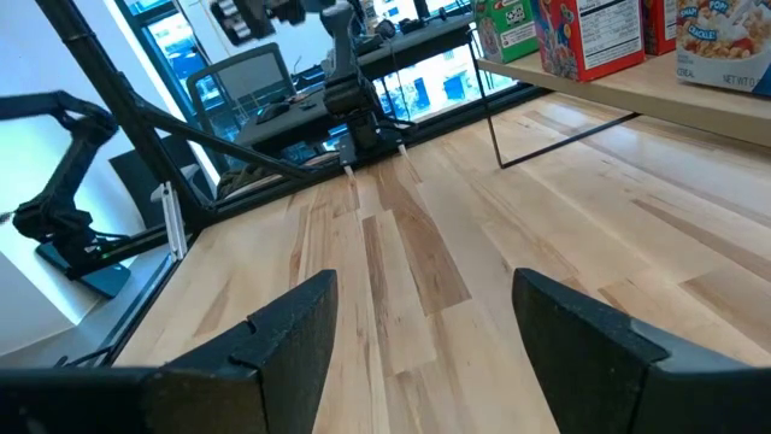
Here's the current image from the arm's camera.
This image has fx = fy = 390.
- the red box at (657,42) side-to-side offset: 6 inches to the right
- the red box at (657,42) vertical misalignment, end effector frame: 3 inches up
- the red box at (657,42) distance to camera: 10 inches
